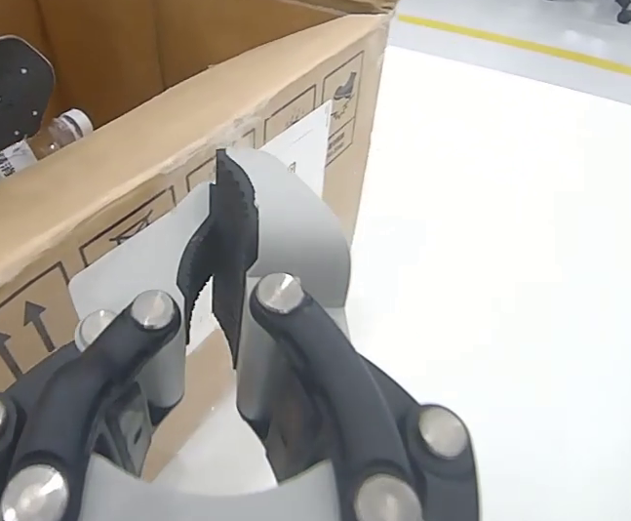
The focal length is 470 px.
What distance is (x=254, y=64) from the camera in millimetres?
181

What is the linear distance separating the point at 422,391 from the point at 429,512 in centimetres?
20.6

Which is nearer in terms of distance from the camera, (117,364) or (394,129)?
(117,364)

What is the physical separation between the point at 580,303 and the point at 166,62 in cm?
30.3

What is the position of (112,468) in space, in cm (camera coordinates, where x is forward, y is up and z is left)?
(6.2, -2.8, 2.7)

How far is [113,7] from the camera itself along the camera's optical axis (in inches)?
11.00

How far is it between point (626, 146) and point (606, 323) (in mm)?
205

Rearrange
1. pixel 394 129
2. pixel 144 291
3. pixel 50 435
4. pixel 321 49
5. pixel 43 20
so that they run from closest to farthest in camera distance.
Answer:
pixel 50 435 → pixel 144 291 → pixel 321 49 → pixel 43 20 → pixel 394 129

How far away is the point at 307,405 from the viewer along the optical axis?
7.8 centimetres

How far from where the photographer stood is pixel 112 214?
119mm

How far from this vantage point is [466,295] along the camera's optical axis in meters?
0.314

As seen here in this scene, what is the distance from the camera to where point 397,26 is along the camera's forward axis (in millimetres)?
2134

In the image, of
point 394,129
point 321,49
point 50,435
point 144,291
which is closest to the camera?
point 50,435

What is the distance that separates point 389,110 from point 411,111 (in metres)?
0.020

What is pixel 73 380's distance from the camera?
69 mm

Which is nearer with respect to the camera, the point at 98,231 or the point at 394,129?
the point at 98,231

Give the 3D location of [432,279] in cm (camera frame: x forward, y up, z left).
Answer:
(31.9, -1.2, -7.0)

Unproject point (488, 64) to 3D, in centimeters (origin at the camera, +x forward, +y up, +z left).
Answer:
(191.0, 76.9, -67.7)

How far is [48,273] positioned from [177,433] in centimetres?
13.0

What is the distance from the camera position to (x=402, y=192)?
374mm

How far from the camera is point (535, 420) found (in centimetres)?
26.5

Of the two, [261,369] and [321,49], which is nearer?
[261,369]
